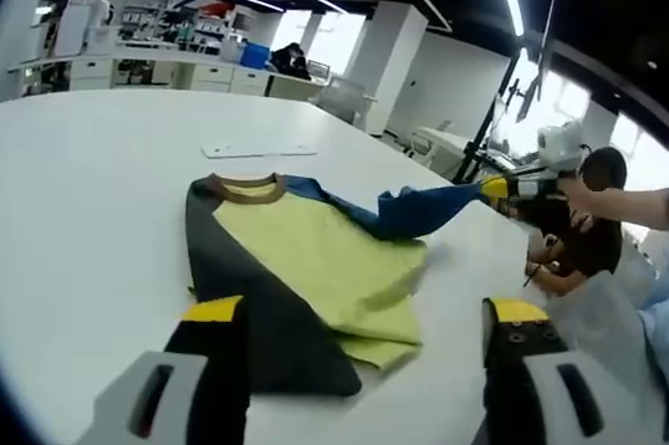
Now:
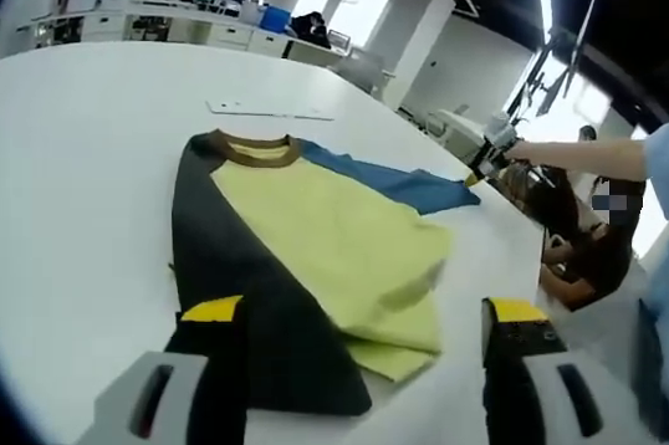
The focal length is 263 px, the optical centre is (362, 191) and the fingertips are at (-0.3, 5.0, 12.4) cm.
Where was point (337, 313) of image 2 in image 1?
[327, 315]
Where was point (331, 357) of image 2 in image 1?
[323, 349]
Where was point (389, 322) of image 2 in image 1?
[373, 320]
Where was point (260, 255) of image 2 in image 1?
[258, 272]
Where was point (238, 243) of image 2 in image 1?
[240, 265]
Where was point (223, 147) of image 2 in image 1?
[219, 189]
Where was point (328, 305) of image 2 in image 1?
[319, 308]
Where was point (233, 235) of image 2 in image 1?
[235, 259]
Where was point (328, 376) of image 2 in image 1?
[322, 364]
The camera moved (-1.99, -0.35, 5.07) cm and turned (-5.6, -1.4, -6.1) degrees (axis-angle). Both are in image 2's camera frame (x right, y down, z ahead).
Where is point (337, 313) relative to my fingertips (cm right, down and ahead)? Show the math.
Match in image 1: (327, 315)
Lens distortion: small
Without the rotation = (327, 315) rotated by (5.6, 1.4, 6.1) degrees = (324, 281)
Disparity in y = 281 - 313 = -32 px
Pixels from centre = 281 - 191 = 90 px
Depth = (focal length * move down - pixels from centre * move ahead) / disparity = (263 * (-0.35) - 90 * 5.07) / (-32) = (-92.05 - 456.3) / (-32) = -548.35 / (-32) = 17.1 cm
Right of the camera ~ -1.8 cm
Down from the camera ~ 8.6 cm
Offset = (right, down, depth) - fingertips = (-1.8, 8.6, 17.1) - (-0.3, 5.0, 12.4) = (-1.5, 3.6, 4.7) cm
Would the fingertips close on that exact spot? no
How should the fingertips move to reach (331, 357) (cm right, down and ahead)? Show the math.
Match in image 1: (323, 349)
Lens distortion: noticeable, but triangulation still works here
Without the rotation = (323, 349) rotated by (5.6, 1.4, 6.1) degrees = (317, 311)
Disparity in y = 311 - 357 = -46 px
Pixels from centre = 311 - 191 = 120 px
Depth = (focal length * move down - pixels from centre * move ahead) / disparity = (263 * (-0.35) - 120 * 5.07) / (-46) = (-92.05 - 608.4) / (-46) = -700.45 / (-46) = 15.2 cm
Right of the camera ~ -2.1 cm
Down from the camera ~ 11.3 cm
Offset = (right, down, depth) - fingertips = (-2.1, 11.3, 15.2) - (-0.3, 5.0, 12.4) = (-1.8, 6.3, 2.8) cm
Would the fingertips close on that exact spot? no
